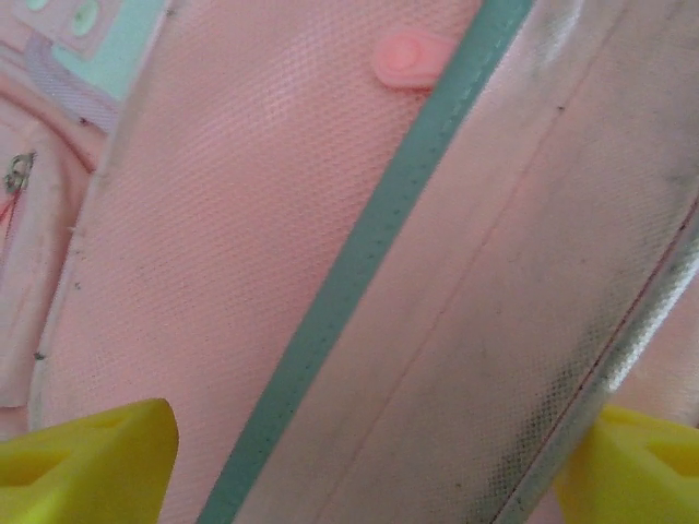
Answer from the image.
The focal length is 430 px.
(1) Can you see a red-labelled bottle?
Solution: No.
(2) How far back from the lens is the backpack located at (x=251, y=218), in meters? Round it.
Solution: Looks like 0.12m.
